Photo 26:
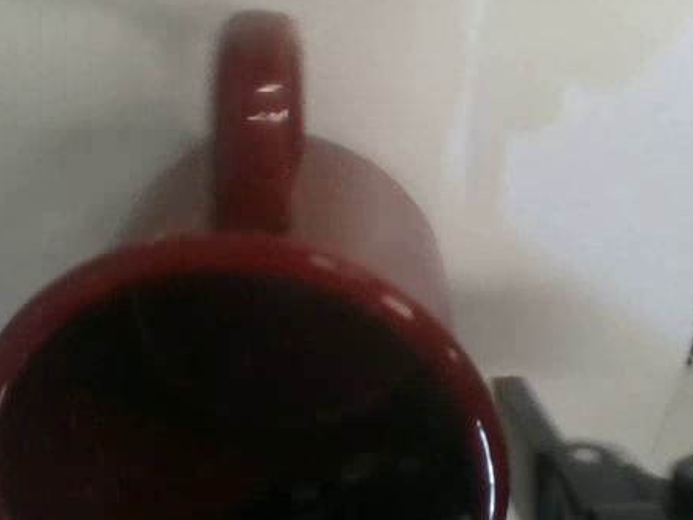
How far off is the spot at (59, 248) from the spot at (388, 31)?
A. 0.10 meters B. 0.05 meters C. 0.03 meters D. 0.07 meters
A.
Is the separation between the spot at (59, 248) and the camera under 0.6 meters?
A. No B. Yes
B.
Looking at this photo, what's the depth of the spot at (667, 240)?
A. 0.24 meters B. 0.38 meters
A.
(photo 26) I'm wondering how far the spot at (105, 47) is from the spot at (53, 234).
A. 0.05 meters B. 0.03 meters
A.
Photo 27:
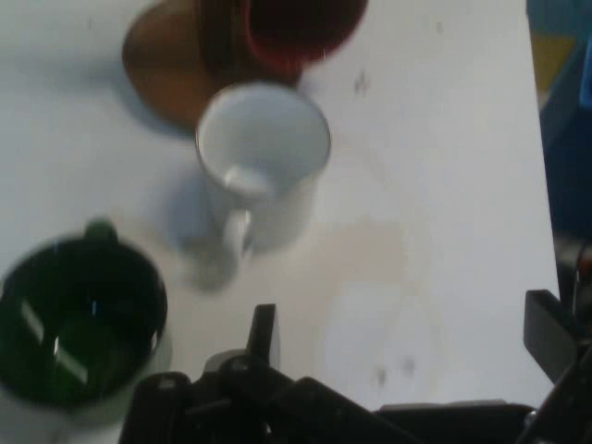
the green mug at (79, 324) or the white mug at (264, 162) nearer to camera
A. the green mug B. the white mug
A.
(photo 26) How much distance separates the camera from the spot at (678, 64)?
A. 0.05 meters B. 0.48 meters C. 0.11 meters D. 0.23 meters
D.
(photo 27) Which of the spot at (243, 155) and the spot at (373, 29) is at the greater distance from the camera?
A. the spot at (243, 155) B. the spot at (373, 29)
B.
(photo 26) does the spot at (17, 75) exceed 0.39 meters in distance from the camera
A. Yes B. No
B.
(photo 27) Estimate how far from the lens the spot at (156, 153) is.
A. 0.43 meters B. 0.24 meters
A.
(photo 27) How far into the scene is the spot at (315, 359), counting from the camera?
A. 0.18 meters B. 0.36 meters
B.
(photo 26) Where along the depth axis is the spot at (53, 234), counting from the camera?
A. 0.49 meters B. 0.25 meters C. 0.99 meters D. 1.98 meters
B.
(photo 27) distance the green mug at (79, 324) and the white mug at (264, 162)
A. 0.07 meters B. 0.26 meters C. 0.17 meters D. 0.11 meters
C.
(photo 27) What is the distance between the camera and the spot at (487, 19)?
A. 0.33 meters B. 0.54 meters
B.
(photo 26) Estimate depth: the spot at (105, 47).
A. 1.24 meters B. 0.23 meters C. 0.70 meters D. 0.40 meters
B.
